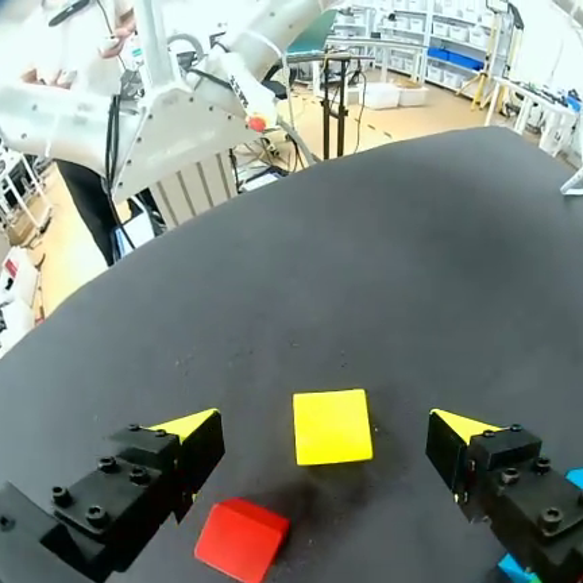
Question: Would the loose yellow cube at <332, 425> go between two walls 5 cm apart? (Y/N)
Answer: Y

